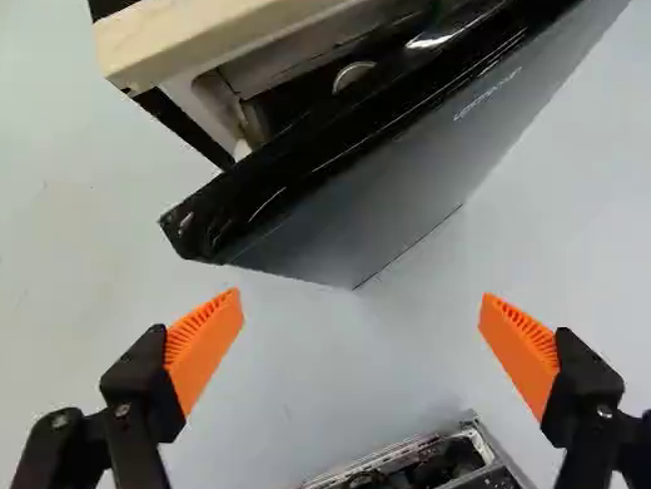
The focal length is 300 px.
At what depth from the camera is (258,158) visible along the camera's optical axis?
0.189 meters

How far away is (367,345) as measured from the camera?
88.0cm

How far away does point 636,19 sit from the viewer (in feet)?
2.991

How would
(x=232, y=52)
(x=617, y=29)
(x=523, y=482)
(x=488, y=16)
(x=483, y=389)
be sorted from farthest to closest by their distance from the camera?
(x=617, y=29) → (x=483, y=389) → (x=523, y=482) → (x=232, y=52) → (x=488, y=16)

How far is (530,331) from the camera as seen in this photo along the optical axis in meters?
0.131

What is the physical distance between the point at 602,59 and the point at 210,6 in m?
1.375

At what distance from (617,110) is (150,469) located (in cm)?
140.8

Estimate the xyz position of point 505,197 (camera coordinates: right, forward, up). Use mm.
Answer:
(584, 902, 152)

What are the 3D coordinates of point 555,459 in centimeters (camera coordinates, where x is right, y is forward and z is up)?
(61.1, 73.2, -57.5)

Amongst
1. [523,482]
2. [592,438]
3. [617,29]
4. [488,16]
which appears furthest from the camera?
[617,29]

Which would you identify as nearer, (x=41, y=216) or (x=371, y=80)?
(x=371, y=80)

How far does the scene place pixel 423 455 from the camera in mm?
732

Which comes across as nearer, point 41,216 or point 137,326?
point 137,326

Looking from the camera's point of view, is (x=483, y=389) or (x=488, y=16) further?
(x=483, y=389)

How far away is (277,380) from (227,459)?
24.4cm

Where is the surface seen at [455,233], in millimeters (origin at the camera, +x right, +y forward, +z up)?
(409, 900, 33)

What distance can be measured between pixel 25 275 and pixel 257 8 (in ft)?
4.536

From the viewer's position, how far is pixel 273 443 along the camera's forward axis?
878mm

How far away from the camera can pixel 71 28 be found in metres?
1.361

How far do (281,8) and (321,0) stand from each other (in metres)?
0.028

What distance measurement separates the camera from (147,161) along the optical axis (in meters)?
1.147

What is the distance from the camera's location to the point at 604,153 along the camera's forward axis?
86.4 cm

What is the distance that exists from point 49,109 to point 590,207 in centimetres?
202.1
